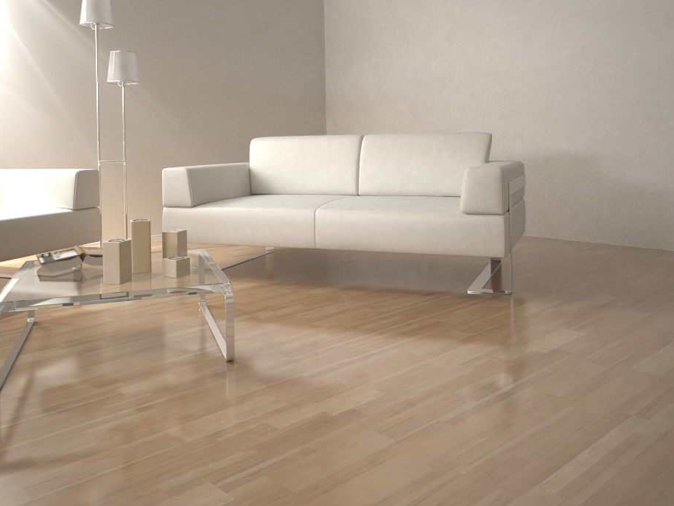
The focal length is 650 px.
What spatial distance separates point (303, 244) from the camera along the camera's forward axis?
10.3ft

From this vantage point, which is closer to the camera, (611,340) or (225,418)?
(225,418)

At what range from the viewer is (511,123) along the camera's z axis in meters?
4.63

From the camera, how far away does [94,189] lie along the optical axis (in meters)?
3.43

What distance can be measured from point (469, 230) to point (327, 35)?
3689 millimetres

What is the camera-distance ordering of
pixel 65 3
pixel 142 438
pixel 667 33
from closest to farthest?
pixel 142 438
pixel 667 33
pixel 65 3

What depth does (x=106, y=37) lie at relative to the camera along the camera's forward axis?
14.8ft

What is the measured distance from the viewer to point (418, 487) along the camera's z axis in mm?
1395

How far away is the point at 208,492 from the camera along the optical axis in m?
1.39

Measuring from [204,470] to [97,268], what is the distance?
117 cm

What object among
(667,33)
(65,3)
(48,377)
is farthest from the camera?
(65,3)

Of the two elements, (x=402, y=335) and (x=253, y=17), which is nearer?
(x=402, y=335)

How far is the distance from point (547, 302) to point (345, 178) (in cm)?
135

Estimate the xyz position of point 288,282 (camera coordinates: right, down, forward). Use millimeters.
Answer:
(-243, 143, 3295)

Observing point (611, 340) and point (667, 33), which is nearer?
point (611, 340)

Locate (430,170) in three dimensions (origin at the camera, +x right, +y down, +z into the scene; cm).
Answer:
(51, -44, 347)

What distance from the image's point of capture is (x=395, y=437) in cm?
161

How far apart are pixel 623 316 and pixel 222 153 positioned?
358cm

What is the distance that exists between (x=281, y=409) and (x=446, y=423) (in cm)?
43

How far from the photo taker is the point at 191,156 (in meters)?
5.12

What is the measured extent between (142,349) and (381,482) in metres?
1.16

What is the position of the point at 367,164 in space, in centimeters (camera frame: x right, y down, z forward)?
(17, -49, 361)

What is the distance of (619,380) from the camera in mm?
1934
